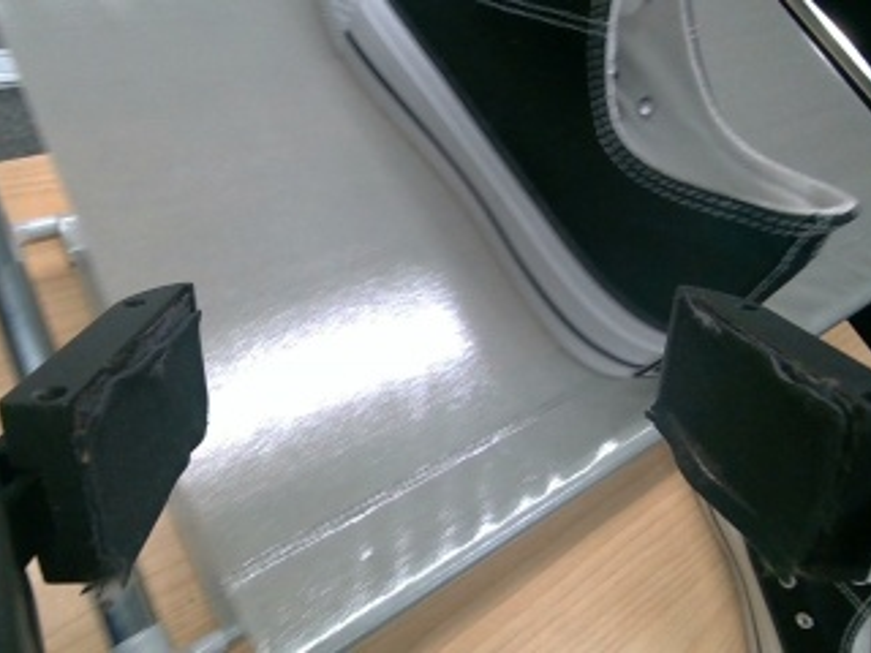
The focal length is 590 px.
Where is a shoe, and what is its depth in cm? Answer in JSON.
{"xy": [543, 93], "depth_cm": 18.0}
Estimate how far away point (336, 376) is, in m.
0.173
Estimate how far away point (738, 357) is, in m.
0.085
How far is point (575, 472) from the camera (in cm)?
18.1
